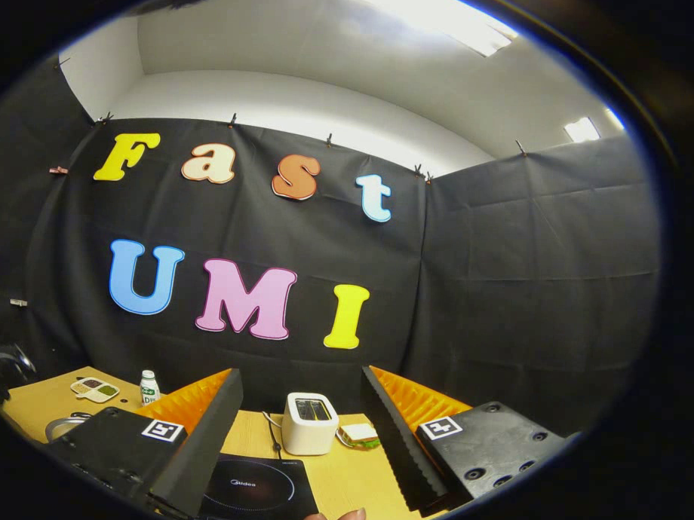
(1) Is it the spot at pixel x=286, y=136 or the spot at pixel x=282, y=368 that's closer to the camera?
Solution: the spot at pixel x=282, y=368
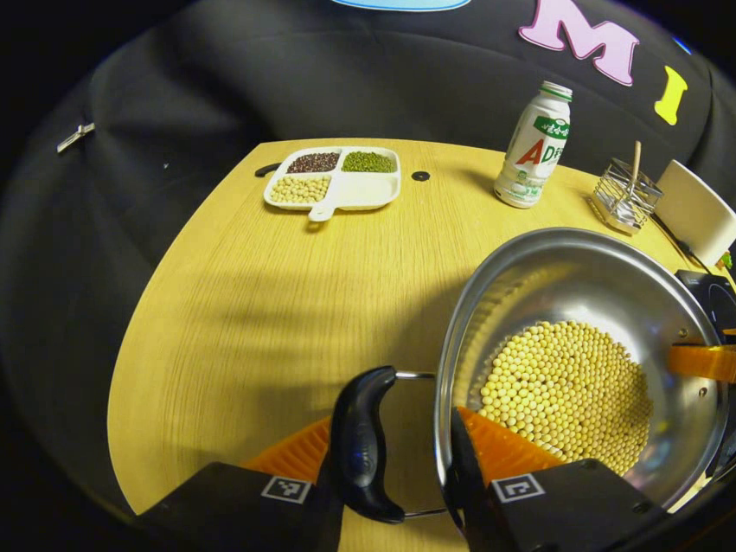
(2) Is it the spot at pixel x=439, y=236 or the spot at pixel x=555, y=445 that's closer to the camera?
Solution: the spot at pixel x=555, y=445
